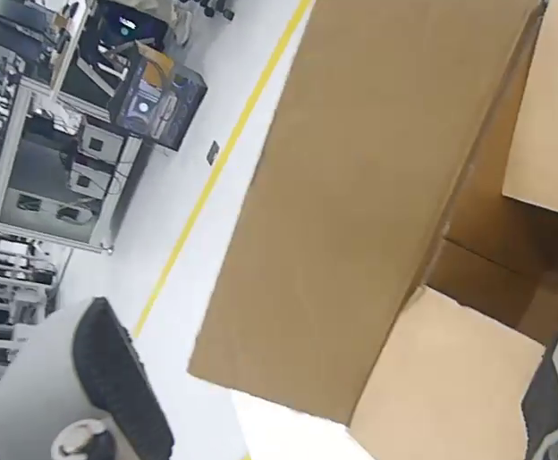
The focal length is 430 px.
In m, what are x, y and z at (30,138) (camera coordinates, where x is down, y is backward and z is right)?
(-0.665, -3.552, -1.846)

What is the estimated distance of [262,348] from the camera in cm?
25.8

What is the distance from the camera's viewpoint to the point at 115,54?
10.111 ft

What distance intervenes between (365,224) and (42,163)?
12.388 ft

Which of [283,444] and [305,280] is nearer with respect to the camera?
[305,280]

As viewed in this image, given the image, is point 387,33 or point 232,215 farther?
point 232,215

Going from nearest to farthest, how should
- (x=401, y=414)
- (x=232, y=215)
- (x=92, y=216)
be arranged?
1. (x=401, y=414)
2. (x=232, y=215)
3. (x=92, y=216)

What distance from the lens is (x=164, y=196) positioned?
3000 millimetres

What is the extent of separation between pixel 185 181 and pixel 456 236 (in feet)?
8.60

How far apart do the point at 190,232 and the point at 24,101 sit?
1.50m

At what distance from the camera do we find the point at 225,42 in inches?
109.76

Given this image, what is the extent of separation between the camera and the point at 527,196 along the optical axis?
0.26 m

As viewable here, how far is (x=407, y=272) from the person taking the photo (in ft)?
0.86

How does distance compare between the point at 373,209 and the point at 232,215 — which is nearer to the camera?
the point at 373,209

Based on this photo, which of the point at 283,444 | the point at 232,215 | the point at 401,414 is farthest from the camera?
the point at 232,215

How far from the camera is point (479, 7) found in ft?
0.82

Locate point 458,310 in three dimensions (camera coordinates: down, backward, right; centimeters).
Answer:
(4.4, -23.1, 10.2)

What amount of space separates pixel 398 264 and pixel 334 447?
0.34 meters

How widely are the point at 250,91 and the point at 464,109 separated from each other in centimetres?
222.1

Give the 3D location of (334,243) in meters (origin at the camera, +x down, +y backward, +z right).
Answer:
(0.008, -0.256, 0.033)

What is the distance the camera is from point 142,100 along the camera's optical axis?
112.83 inches

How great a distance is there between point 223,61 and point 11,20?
4.461 ft

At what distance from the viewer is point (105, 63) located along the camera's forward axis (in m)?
3.04
